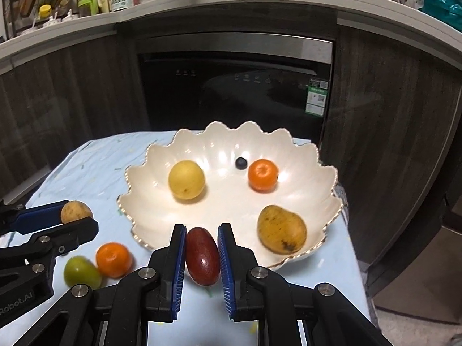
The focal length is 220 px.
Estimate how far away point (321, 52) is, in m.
0.36
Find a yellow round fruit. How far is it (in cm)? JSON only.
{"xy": [186, 180], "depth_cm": 30.4}
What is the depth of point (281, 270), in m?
0.23
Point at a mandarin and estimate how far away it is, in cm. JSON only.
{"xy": [262, 175], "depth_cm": 31.6}
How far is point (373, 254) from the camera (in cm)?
53.5
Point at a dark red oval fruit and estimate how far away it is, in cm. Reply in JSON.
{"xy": [202, 255], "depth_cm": 10.2}
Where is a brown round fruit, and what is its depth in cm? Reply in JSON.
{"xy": [76, 211], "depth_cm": 14.5}
